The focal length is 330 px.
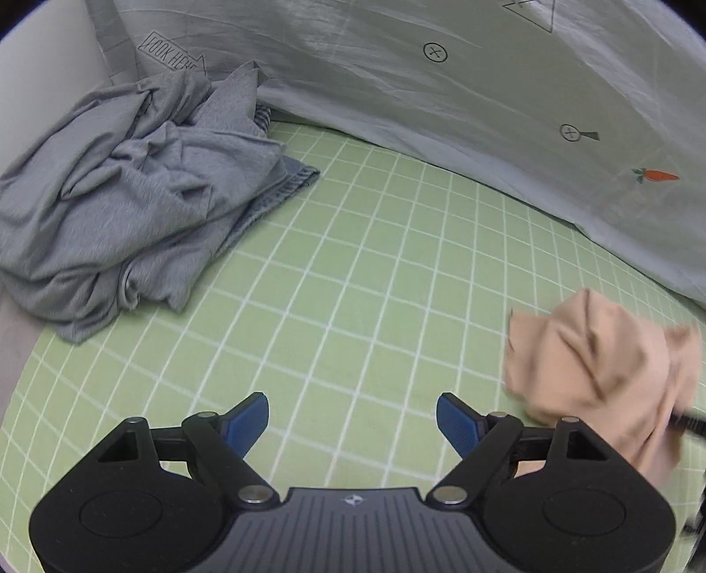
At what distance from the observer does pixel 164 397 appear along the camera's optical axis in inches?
8.81

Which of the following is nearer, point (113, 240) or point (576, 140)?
point (113, 240)

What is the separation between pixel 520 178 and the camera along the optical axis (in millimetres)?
370

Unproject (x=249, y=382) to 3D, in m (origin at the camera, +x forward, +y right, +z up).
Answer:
(0.238, -0.077, -0.045)

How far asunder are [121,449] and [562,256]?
0.441 m

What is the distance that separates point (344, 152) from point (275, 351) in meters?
0.286

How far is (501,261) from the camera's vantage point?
1.065ft

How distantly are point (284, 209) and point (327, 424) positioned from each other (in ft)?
0.734

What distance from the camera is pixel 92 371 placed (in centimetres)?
22.3

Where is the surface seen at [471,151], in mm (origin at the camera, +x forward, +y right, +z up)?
(374, 158, 226)

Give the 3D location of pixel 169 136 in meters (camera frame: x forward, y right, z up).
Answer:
(0.257, -0.184, 0.187)

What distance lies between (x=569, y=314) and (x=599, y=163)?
0.229 metres

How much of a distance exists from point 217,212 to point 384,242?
163 millimetres

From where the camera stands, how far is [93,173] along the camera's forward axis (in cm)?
19.8

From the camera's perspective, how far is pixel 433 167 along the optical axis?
396 millimetres

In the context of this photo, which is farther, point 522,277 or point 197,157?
point 522,277

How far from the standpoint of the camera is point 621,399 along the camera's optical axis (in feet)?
0.769

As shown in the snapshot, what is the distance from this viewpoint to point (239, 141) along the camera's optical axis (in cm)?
28.0

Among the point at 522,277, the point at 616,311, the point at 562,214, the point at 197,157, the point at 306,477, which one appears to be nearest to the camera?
the point at 306,477

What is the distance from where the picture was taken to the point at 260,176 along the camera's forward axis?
0.953ft

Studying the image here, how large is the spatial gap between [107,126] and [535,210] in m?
0.515

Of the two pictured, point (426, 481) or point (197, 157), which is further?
point (197, 157)

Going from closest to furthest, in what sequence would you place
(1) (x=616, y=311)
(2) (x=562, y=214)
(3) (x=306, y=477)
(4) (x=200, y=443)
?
(4) (x=200, y=443) → (3) (x=306, y=477) → (1) (x=616, y=311) → (2) (x=562, y=214)
